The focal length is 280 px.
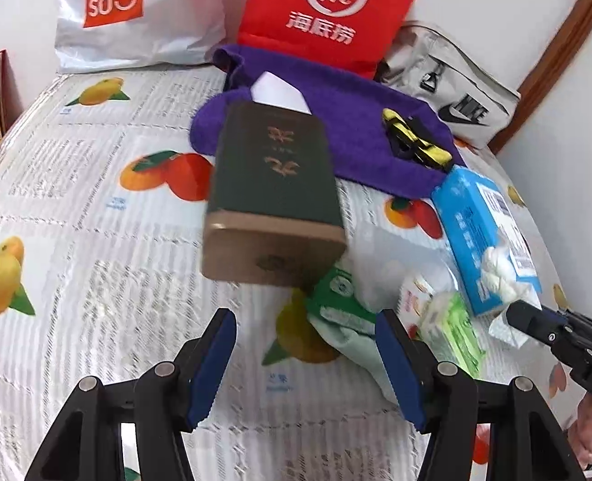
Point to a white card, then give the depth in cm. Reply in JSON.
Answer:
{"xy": [278, 92], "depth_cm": 24.5}

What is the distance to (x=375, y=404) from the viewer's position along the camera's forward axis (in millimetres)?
162

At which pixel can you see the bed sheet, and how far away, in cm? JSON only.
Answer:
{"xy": [82, 245], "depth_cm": 15.4}

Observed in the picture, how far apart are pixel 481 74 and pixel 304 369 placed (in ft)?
1.88

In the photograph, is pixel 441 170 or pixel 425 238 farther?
pixel 441 170

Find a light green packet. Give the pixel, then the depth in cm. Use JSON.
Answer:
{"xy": [451, 327], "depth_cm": 15.4}

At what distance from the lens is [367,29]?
315 mm

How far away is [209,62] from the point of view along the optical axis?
32.9 cm

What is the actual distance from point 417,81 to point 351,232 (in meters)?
0.35

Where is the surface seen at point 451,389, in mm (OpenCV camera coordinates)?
(44, 42, 62)

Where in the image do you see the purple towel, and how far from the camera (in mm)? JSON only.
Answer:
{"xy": [355, 131], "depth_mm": 329}

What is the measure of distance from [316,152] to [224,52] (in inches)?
9.35

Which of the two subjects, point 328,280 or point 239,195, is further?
point 328,280

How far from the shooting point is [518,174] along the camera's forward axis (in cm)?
58.7

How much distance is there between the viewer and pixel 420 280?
7.90 inches

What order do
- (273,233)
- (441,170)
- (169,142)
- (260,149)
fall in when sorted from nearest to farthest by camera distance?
(273,233), (260,149), (169,142), (441,170)

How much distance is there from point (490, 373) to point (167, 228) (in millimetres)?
314

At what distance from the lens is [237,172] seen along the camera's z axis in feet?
0.49

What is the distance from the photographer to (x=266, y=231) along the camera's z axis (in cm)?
13.7

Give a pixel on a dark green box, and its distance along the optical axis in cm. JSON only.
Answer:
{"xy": [274, 181], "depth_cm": 15.4}

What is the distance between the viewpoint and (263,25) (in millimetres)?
309

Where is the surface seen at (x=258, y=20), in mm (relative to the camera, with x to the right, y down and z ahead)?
(-56, -310, 302)
